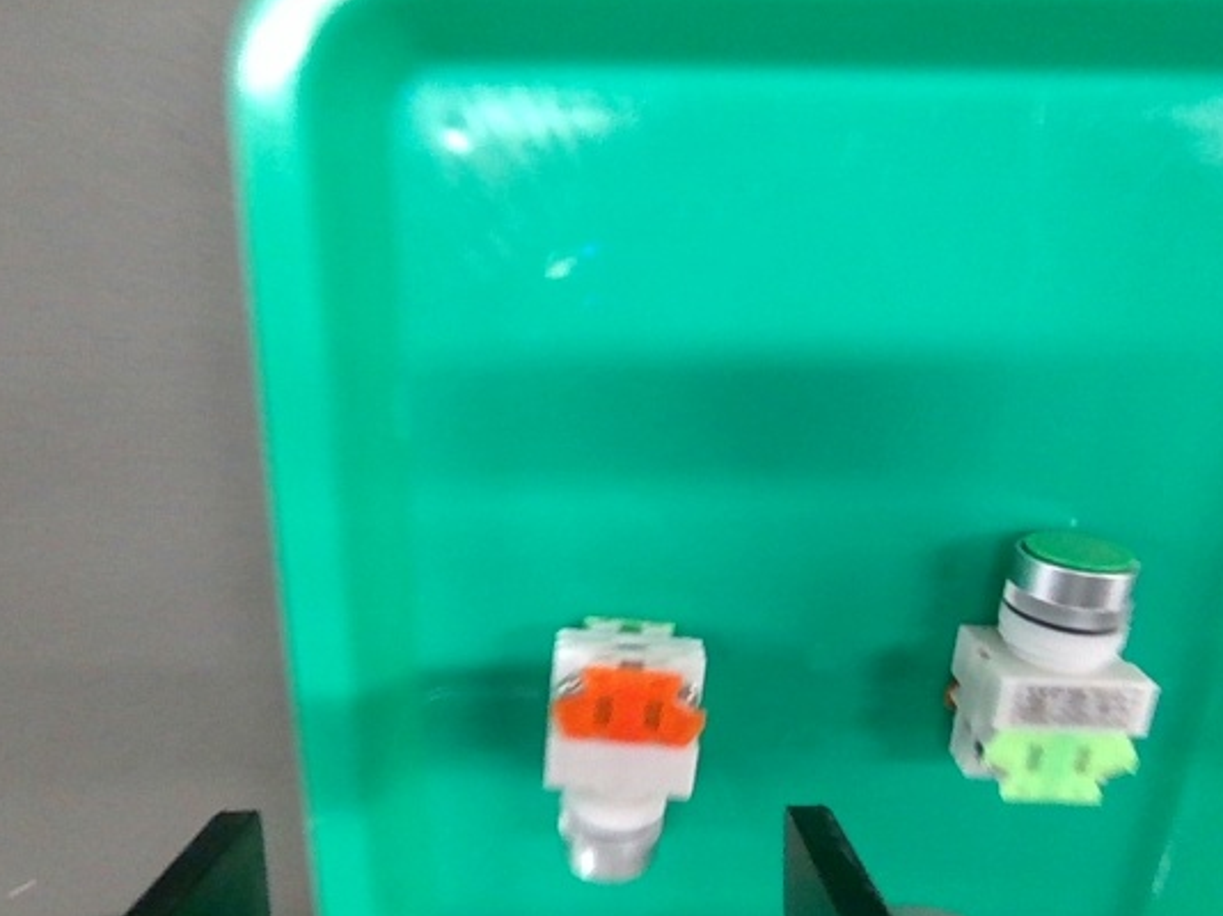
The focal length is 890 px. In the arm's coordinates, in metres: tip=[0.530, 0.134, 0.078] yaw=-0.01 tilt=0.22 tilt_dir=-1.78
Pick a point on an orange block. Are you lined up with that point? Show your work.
Orange block: at (624, 733)
Going straight down, the gripper lands at: (550, 724)
Error right in the picture ≈ 0.018 m
Error up in the picture ≈ -0.003 m
Picture right, in the arm's axes = (cos(yaw), sin(yaw)) = (cos(-0.01), sin(-0.01)) = (1.000, -0.010)
Picture up, in the arm's axes = (-sin(yaw), cos(yaw)) = (0.010, 1.000)
Move = error right × picture right + error up × picture up = 0.018 × (1.000, -0.010) + (-0.003) × (0.010, 1.000) = (0.018, -0.003) m
Target = tip + move = (0.530, 0.134) + (0.018, -0.003) = (0.548, 0.131) m
Distance to move = √(0.018² + (-0.003)²) = 0.018 m
Lined up (within 0.02 m)? 0.018 < 0.02, so yes
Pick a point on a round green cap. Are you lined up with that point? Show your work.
Round green cap: at (1082, 553)
Going straight down, the gripper lands at: (550, 724)
Error right in the picture ≈ 0.128 m
Error up in the picture ≈ 0.038 m
Picture right, in the arm's axes = (cos(yaw), sin(yaw)) = (cos(-0.01), sin(-0.01)) = (1.000, -0.010)
Picture up, in the arm's axes = (-sin(yaw), cos(yaw)) = (0.010, 1.000)
Move = error right × picture right + error up × picture up = 0.128 × (1.000, -0.010) + 0.038 × (0.010, 1.000) = (0.128, 0.037) m
Target = tip + move = (0.530, 0.134) + (0.128, 0.037) = (0.658, 0.171) m
Distance to move = √(0.128² + 0.037²) = 0.133 m
Lined up (within 0.02 m)? 0.133 ≥ 0.02, so no
